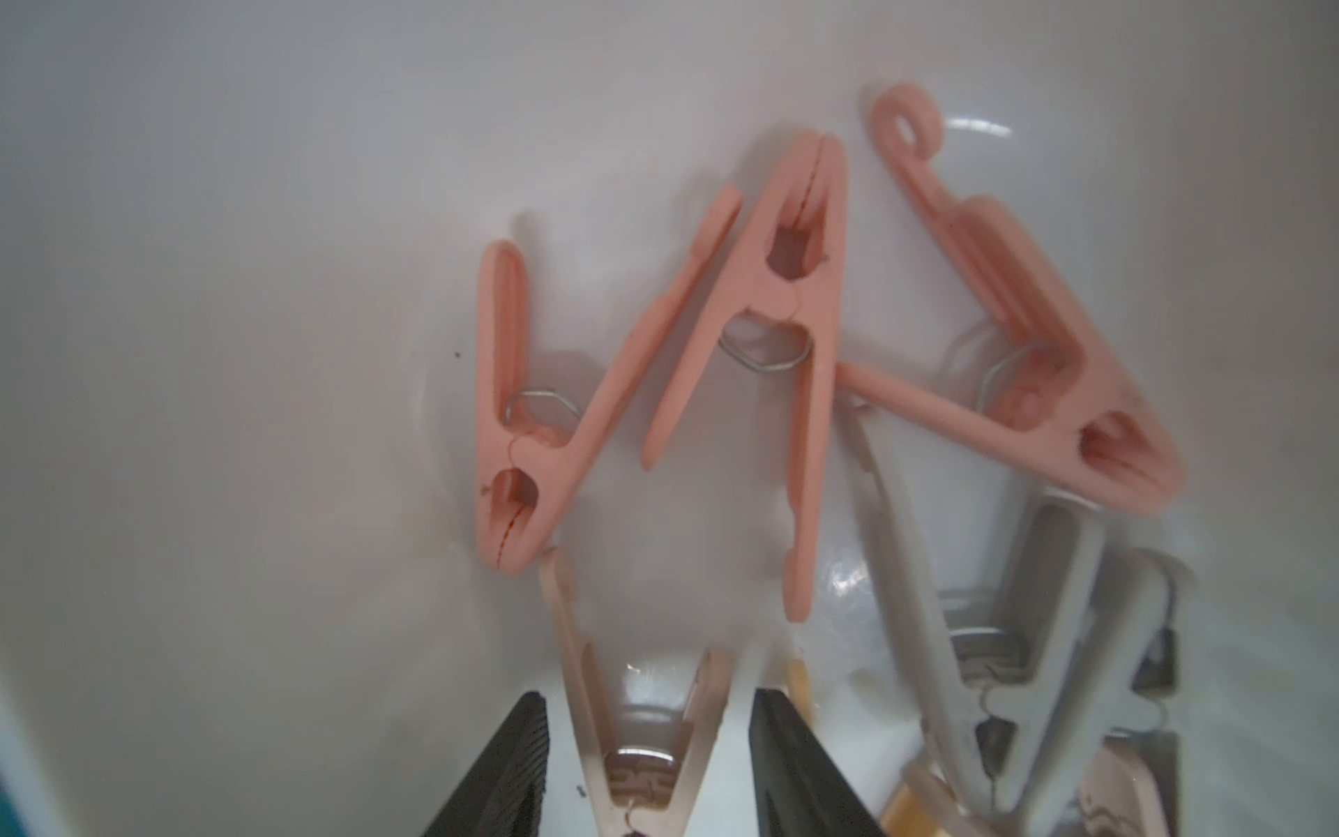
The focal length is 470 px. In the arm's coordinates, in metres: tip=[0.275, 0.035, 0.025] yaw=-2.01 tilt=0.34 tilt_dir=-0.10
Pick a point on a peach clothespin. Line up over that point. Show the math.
Peach clothespin: pixel (694, 740)
Where the gripper would land: (658, 672)
Error right in the picture ≈ 0.008 m
Error up in the picture ≈ -0.010 m
Picture right, in the arm's axes = (cos(yaw), sin(yaw)) = (cos(-2.01), sin(-2.01)) = (-0.425, -0.905)
Picture up, in the arm's axes = (-sin(yaw), cos(yaw)) = (0.905, -0.425)
Move = error right · picture right + error up · picture up = 0.008 · (-0.425, -0.905) + (-0.010) · (0.905, -0.425) = (-0.012, -0.003) m
New position = tip + move = (0.275, 0.035) + (-0.012, -0.003) = (0.263, 0.032) m
Length of the move = √((-0.012)² + (-0.003)²) = 0.012 m
Lined up before the move (within 0.02 m)? 0.012 < 0.02, so yes
